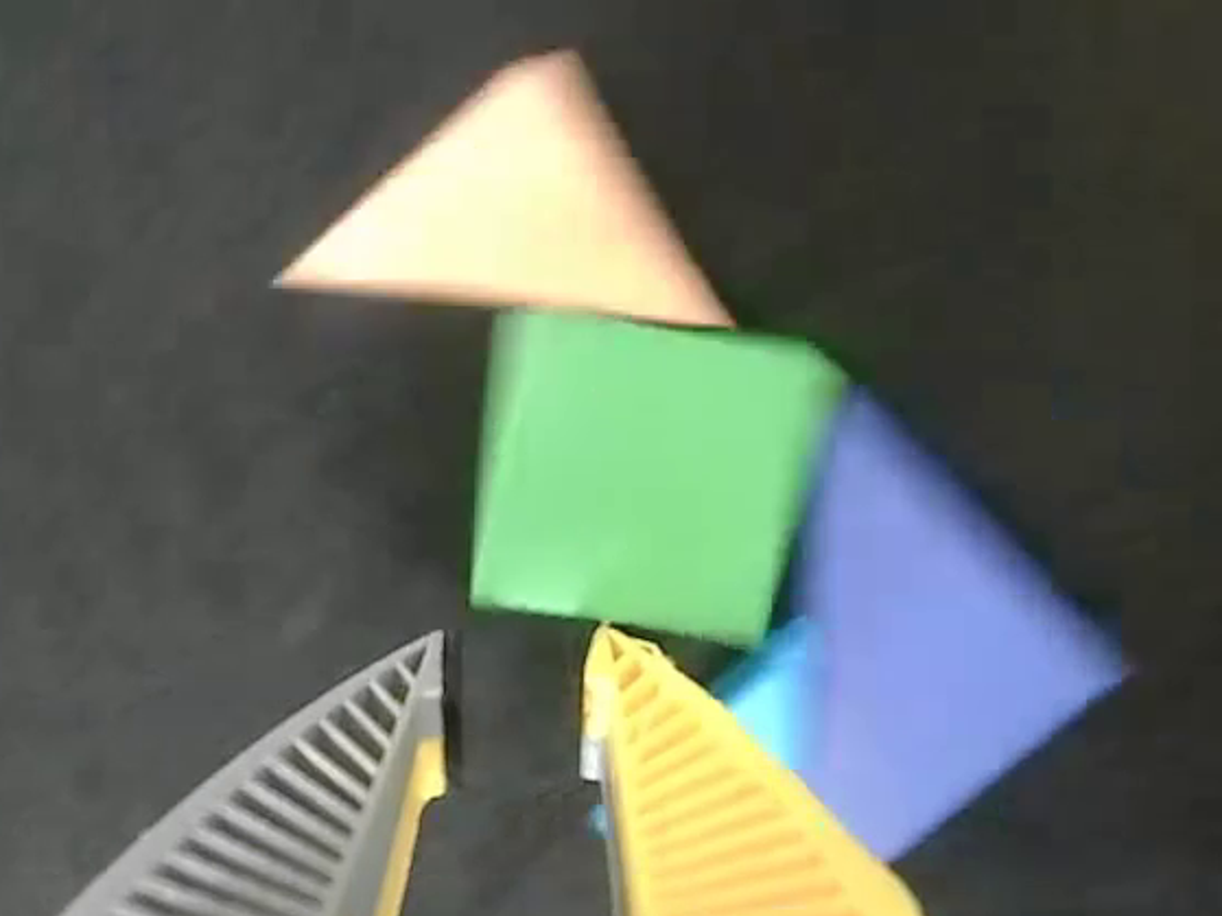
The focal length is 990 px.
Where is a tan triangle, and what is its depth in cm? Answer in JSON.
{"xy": [514, 206], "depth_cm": 10.9}
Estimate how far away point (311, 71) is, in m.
0.109
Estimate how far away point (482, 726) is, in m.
0.134
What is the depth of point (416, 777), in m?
0.115
